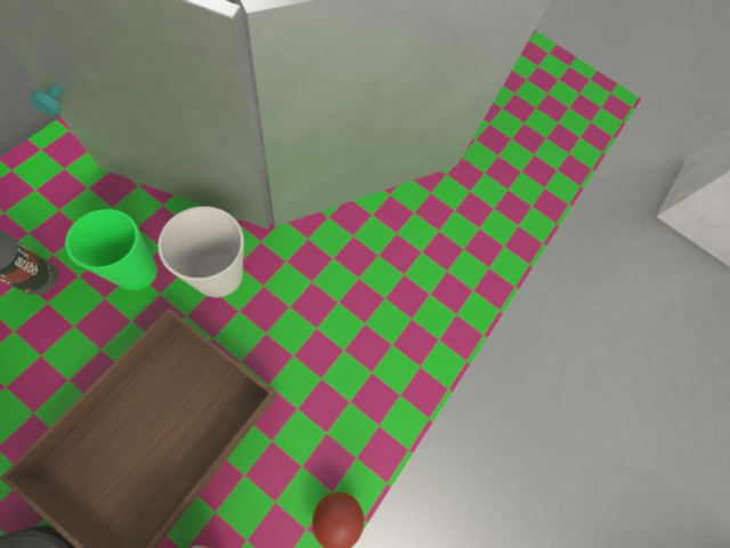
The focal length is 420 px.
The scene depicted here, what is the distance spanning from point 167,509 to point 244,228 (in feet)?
1.154

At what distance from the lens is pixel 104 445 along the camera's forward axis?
18.82 inches

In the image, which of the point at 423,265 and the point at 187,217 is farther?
the point at 423,265

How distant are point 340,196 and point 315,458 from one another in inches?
13.70

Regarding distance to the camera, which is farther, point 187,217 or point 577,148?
point 577,148

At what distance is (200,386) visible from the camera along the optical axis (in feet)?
1.686

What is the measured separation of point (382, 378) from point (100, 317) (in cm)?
36.2

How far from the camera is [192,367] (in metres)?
0.521

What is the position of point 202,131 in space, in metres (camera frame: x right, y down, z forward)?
(-0.167, -0.146, 0.435)

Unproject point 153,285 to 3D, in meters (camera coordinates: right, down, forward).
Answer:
(-0.276, 0.016, 0.552)

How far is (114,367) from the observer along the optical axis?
46.9 cm

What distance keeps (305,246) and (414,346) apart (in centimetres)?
20.7

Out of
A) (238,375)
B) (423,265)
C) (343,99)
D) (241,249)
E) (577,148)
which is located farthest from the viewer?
(577,148)

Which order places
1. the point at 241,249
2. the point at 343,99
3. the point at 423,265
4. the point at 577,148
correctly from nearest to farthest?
the point at 343,99, the point at 241,249, the point at 423,265, the point at 577,148

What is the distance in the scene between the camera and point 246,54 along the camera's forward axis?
0.339m

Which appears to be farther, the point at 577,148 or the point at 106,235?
the point at 577,148

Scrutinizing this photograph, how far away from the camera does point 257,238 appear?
0.596 metres

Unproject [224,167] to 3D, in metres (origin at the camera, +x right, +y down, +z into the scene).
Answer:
(-0.161, -0.122, 0.485)

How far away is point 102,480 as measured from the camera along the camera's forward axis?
46.6cm

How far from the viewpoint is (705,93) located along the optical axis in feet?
6.280

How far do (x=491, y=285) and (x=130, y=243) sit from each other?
0.491 meters

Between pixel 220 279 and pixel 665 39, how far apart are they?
2.475 meters

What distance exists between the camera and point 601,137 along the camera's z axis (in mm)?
754
